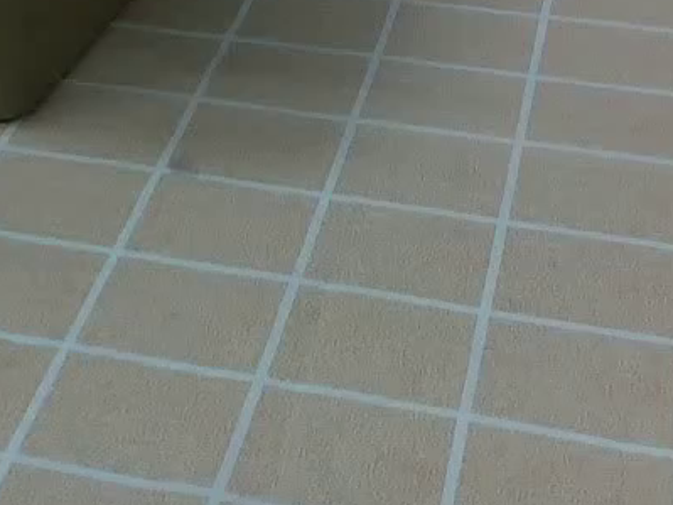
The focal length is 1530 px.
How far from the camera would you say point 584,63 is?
1.591 ft

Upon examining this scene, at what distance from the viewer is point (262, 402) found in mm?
351

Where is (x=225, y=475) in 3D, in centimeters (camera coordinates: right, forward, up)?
(-2.4, 33.2, -4.9)

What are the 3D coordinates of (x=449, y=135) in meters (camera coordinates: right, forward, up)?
(0.032, 0.446, 0.033)

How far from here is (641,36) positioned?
19.63 inches

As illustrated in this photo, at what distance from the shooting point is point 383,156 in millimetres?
436

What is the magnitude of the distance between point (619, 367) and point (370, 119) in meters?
0.121

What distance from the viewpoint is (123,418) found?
0.344m

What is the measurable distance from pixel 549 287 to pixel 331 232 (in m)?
0.058

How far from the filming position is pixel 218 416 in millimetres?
347

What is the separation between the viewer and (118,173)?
0.424 metres

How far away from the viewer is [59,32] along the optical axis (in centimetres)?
43.5

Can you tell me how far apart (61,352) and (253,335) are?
0.153 ft

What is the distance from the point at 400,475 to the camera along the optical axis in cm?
33.6

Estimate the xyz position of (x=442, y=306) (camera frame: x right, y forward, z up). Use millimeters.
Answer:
(26, 383, -13)

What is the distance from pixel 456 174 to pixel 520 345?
0.241 ft
